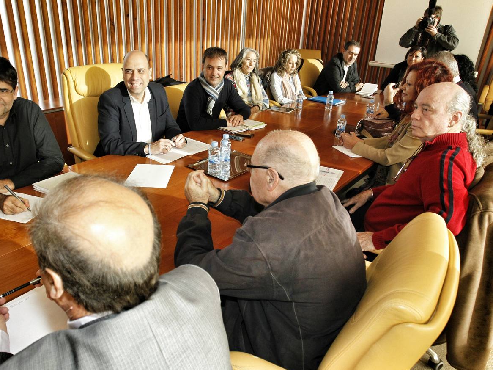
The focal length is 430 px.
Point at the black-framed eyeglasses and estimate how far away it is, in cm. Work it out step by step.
Pixel: (261, 167)
Edges: (245, 165), (284, 178)
Size in pixels = sqrt((284 - 245)^2 + (178 - 165)^2) = 41 px
True size ≈ 13.7 cm
Distance from the camera = focal length * true size / size in pixels = 430 * 13.7 / 41 = 143.7 cm
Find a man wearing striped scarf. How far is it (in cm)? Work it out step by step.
Pixel: (211, 96)
Edges: (204, 129), (221, 48)
Size in pixels = sqrt((221 - 204)^2 + (129 - 48)^2) = 83 px
True size ≈ 52.7 cm
Distance from the camera = focal length * true size / size in pixels = 430 * 52.7 / 83 = 273.0 cm
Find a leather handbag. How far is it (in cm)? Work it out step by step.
Pixel: (375, 127)
Edges: (356, 129), (395, 126)
Size in pixels = sqrt((395 - 356)^2 + (129 - 126)^2) = 39 px
True size ≈ 24.1 cm
Distance from the camera = focal length * true size / size in pixels = 430 * 24.1 / 39 = 265.7 cm
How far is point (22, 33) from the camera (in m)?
3.08
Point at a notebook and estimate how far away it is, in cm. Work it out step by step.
Pixel: (244, 127)
Edges: (219, 129), (266, 124)
Size in pixels = sqrt((266 - 219)^2 + (129 - 124)^2) = 47 px
True size ≈ 28.5 cm
Distance from the camera = focal length * true size / size in pixels = 430 * 28.5 / 47 = 260.7 cm
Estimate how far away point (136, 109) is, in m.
2.41
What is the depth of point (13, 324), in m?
1.15
